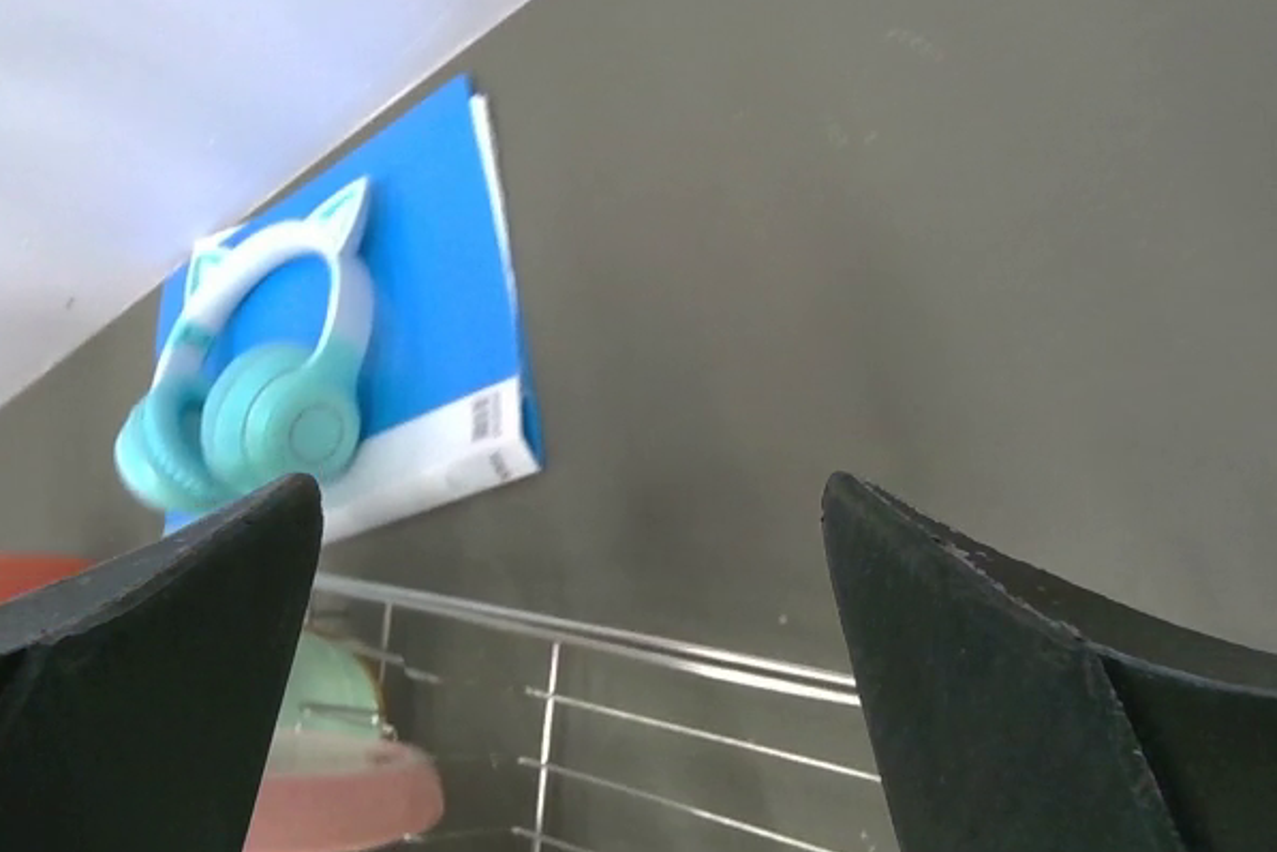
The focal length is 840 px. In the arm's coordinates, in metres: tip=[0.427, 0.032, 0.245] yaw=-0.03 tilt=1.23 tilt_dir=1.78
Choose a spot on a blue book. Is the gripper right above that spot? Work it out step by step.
Blue book: pixel (448, 397)
Going straight down, the gripper lands at: (894, 565)
Offset right in the picture ≈ -0.226 m
Offset up in the picture ≈ 0.098 m
Picture right, in the arm's axes = (cos(yaw), sin(yaw)) = (cos(-0.03), sin(-0.03)) = (1.000, -0.030)
Picture up, in the arm's axes = (-sin(yaw), cos(yaw)) = (0.030, 1.000)
Move = offset right × picture right + offset up × picture up = -0.226 × (1.000, -0.030) + 0.098 × (0.030, 1.000) = (-0.223, 0.105) m
Target = tip + move = (0.427, 0.032) + (-0.223, 0.105) = (0.204, 0.137) m
Distance to move = √((-0.223)² + 0.105²) = 0.246 m
Lined up (within 0.02 m)? 0.246 ≥ 0.02, so no
